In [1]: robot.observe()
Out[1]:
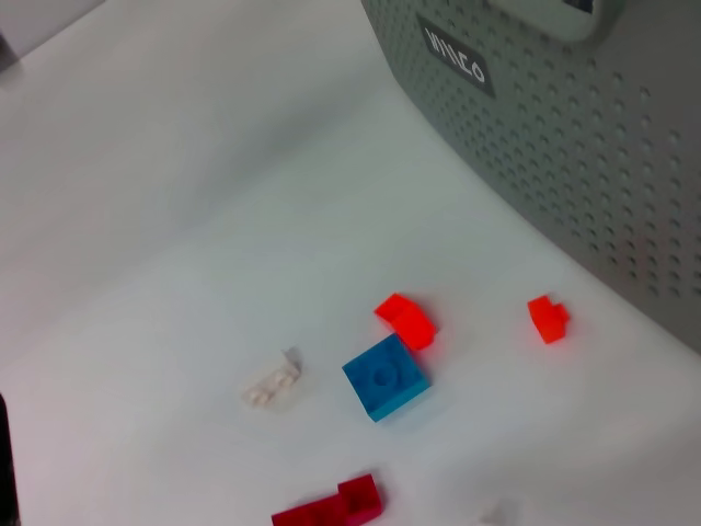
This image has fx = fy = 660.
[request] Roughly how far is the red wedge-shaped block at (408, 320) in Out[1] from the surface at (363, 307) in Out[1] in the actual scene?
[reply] 39 mm.
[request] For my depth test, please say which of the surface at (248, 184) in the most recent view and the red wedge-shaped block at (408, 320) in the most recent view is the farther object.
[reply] The surface at (248, 184) in the most recent view.
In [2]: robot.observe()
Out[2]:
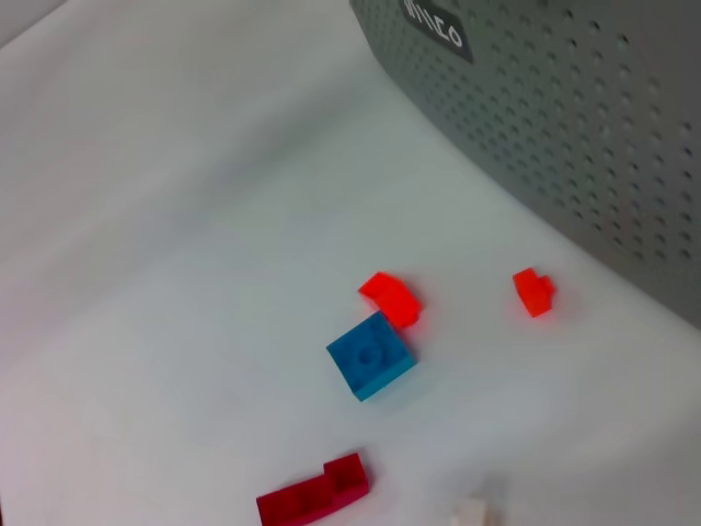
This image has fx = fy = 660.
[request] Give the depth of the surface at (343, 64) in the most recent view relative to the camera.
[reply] 455 mm.
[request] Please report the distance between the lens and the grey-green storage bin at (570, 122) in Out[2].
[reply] 231 mm.
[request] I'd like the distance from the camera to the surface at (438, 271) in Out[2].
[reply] 335 mm.
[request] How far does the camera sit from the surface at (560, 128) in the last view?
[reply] 240 mm.
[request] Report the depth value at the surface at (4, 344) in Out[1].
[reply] 458 mm.
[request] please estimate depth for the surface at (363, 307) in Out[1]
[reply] 359 mm.
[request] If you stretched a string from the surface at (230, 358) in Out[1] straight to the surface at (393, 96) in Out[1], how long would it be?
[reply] 202 mm.
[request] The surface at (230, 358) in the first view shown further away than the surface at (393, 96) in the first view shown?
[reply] No.
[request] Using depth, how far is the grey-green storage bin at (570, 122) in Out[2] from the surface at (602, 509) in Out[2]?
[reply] 144 mm.
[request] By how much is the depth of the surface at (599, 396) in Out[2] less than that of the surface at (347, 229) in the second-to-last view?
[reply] 120 mm.
